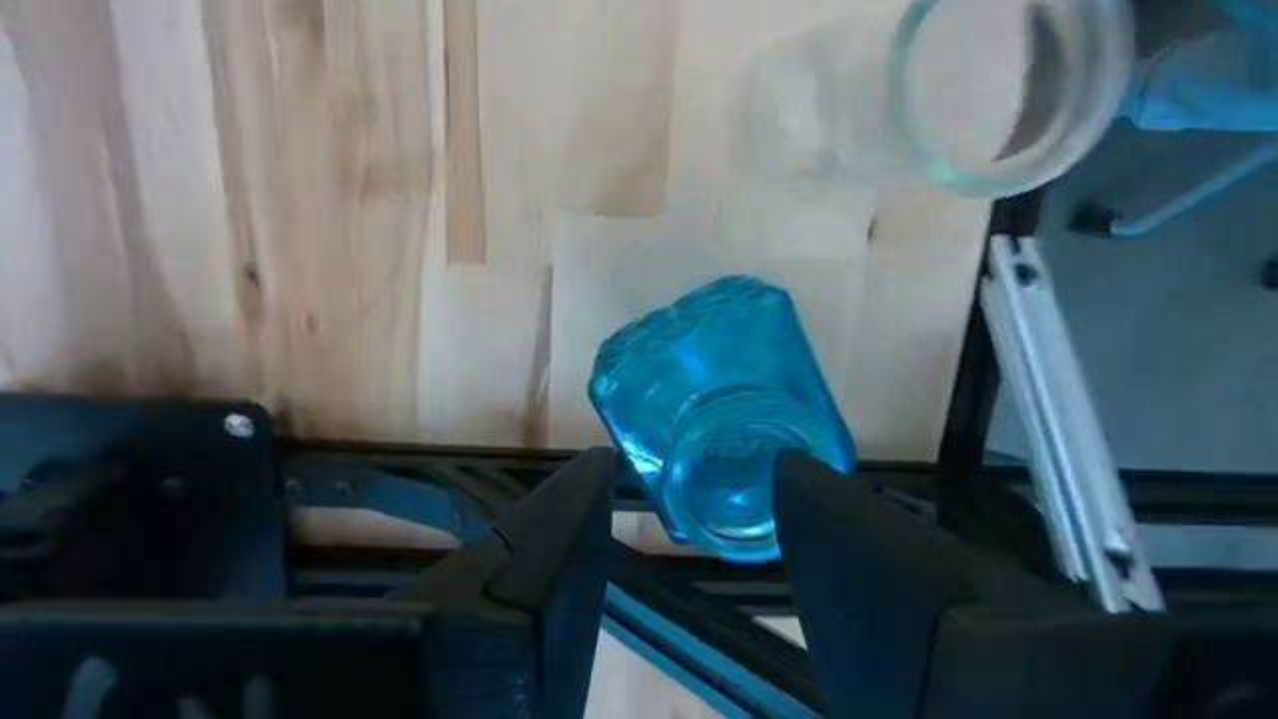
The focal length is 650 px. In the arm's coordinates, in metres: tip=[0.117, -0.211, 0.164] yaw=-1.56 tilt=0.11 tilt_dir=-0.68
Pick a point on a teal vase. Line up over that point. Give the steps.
Teal vase: pixel (711, 424)
Going straight down, the gripper lands at: (663, 368)
Error right in the picture ~ 0.011 m
Error up in the picture ~ -0.009 m
Picture right, in the arm's axes = (cos(yaw), sin(yaw)) = (cos(-1.56), sin(-1.56)) = (0.011, -1.000)
Picture up, in the arm's axes = (-sin(yaw), cos(yaw)) = (1.000, 0.011)
Move = error right * picture right + error up * picture up = 0.011 * (0.011, -1.000) + (-0.009) * (1.000, 0.011) = (-0.009, -0.011) m
Goal = tip + move = (0.117, -0.211) + (-0.009, -0.011) = (0.108, -0.222) m
Distance to move = sqrt((-0.009)**2 + (-0.011)**2) = 0.014 m
Lined up to begin with (within 0.02 m)? 0.014 < 0.02, so yes
